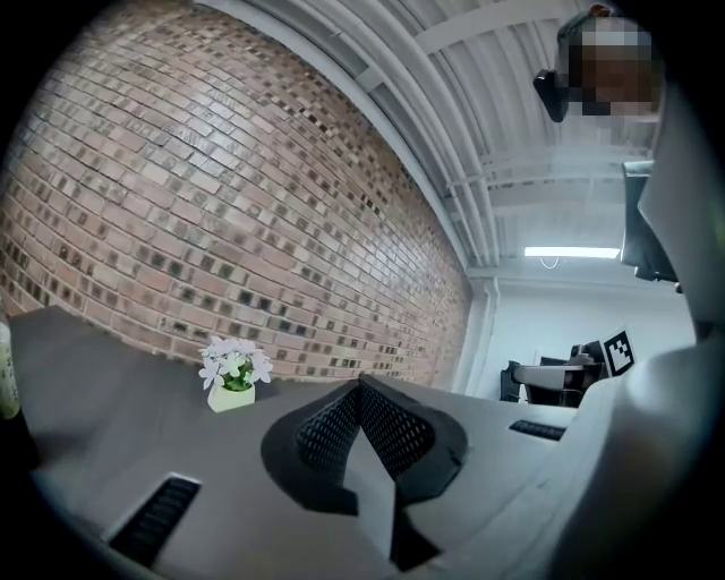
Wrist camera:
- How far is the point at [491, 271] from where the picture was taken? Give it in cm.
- Roughly 230 centimeters.
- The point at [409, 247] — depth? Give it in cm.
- Roughly 127 centimeters.
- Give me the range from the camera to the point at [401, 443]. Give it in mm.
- Roughly 63 millimeters.
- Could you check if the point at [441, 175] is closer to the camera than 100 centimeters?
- No.
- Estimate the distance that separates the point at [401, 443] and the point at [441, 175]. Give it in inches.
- Roughly 91 inches.
